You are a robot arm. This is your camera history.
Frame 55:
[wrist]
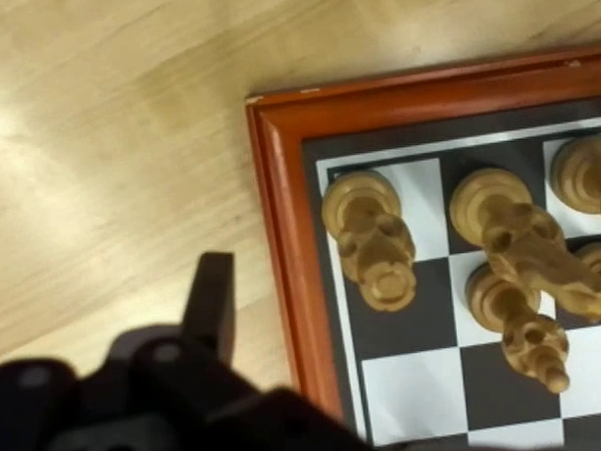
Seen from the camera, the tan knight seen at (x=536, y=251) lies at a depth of 8 inches.
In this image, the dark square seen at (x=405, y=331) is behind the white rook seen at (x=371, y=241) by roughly 3 inches.
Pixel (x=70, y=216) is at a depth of 12 inches.
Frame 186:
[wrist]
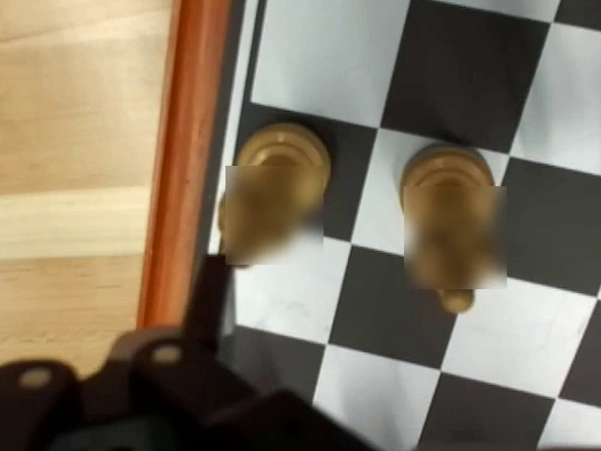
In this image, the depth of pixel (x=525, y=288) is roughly 9 inches.
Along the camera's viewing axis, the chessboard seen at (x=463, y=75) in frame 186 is 8 inches out.
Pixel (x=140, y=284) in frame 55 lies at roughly 12 inches from the camera.
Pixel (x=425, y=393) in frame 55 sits 12 inches from the camera.
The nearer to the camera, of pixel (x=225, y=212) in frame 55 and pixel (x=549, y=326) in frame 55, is pixel (x=549, y=326) in frame 55.
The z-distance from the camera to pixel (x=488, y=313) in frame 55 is 11 inches.
